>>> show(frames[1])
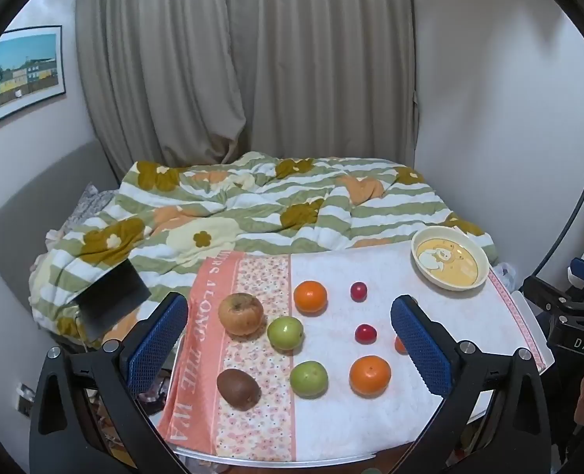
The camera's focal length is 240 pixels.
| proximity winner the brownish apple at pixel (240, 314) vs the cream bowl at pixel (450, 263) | the brownish apple |
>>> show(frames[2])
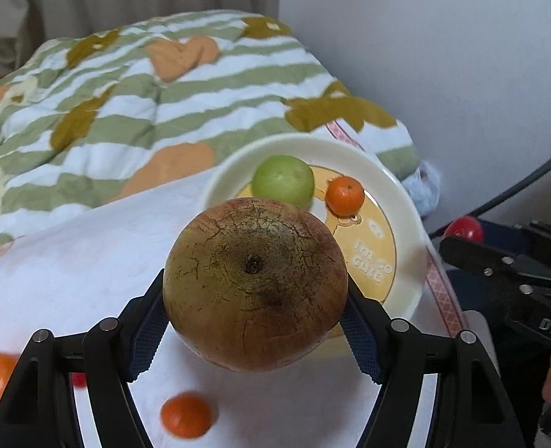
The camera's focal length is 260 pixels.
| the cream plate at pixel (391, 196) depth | 0.236 metres |
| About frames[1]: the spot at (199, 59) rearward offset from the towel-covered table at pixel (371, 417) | 0.729 metres |
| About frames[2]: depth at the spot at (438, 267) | 0.225 metres |
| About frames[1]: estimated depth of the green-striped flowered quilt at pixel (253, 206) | 1.003 metres |
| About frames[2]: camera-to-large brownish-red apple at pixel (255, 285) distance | 0.073 metres |
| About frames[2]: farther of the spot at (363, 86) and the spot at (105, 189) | the spot at (363, 86) |
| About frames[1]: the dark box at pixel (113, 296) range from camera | 0.642 metres |
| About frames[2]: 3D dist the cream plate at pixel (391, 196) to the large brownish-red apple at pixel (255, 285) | 0.208 metres |
